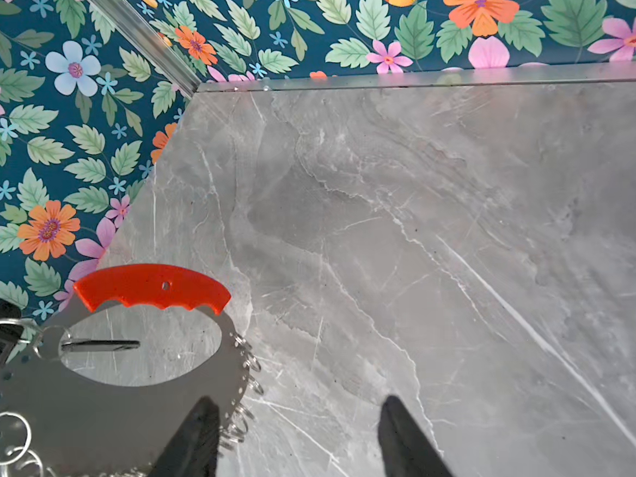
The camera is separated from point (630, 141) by 12.5 in.
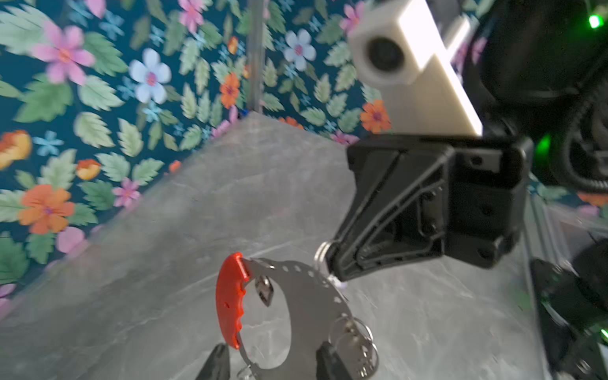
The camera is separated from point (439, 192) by 6.2 in.
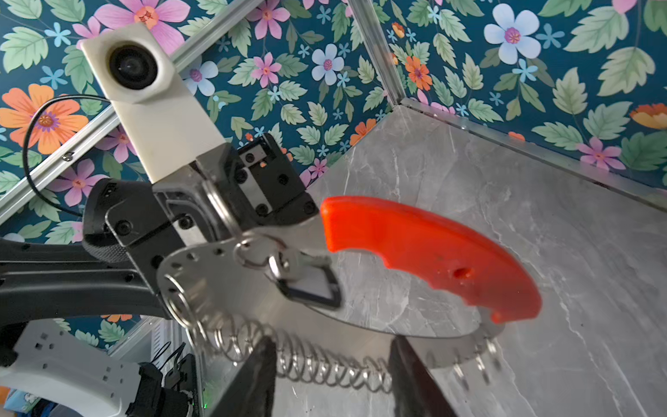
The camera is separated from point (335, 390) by 17.6 in.
